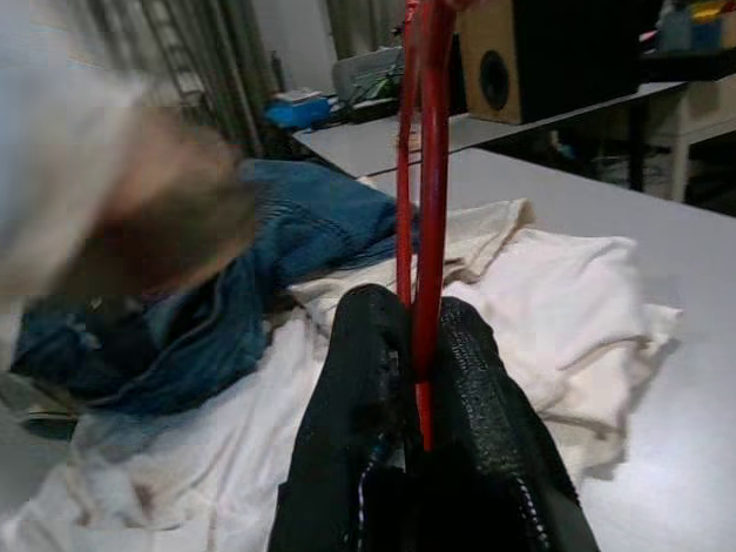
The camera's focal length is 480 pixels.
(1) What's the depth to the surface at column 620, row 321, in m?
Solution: Approximately 0.266 metres.
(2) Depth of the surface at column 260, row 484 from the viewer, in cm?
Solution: The surface at column 260, row 484 sits about 22.7 centimetres away.
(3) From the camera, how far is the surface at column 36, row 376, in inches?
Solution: 10.1 inches or so.
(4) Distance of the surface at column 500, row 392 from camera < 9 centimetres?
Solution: Yes
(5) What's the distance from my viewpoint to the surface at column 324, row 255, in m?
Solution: I'd estimate 0.355 metres.
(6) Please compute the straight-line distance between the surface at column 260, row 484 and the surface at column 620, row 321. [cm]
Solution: Looks like 21.3 centimetres.
